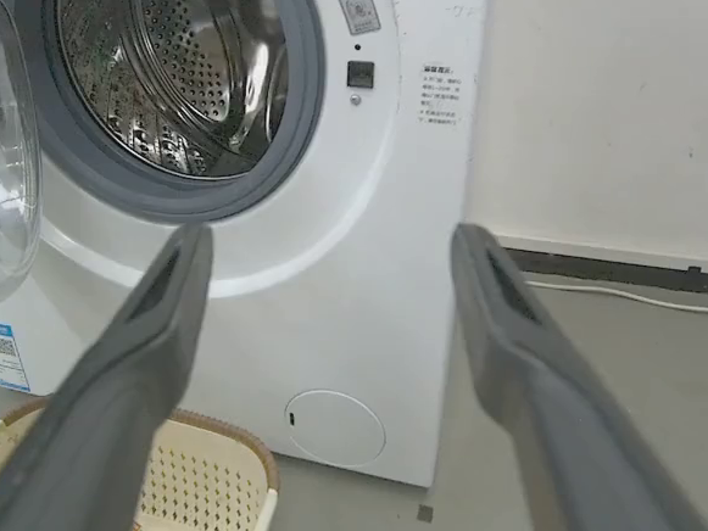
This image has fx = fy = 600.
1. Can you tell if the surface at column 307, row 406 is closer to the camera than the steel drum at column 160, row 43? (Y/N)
Y
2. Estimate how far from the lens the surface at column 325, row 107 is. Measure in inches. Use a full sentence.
The distance from the camera to the surface at column 325, row 107 is 20.1 inches.
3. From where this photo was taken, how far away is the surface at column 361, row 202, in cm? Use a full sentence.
The z-distance from the camera to the surface at column 361, row 202 is 53.5 centimeters.
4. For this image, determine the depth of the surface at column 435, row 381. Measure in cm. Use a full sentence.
Measured from the camera, the surface at column 435, row 381 is 60.6 centimeters away.
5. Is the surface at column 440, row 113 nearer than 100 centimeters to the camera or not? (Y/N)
Y
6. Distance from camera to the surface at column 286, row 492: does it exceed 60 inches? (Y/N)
N
